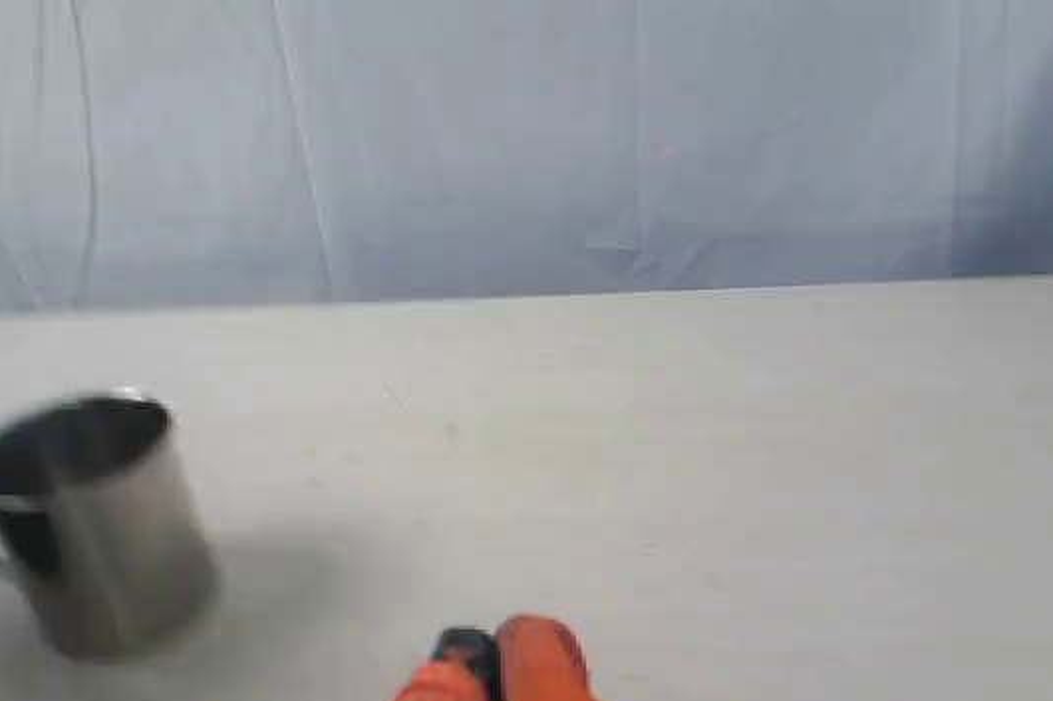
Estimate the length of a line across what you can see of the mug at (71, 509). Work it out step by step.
Real size ≈ 11.5 cm
Edge pixels: (24, 416), (143, 652)
Apparent size = sqrt((143 - 24)^2 + (652 - 416)^2) = 264 px
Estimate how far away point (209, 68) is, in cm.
72.1
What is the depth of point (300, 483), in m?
0.518
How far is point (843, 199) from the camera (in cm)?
73.1
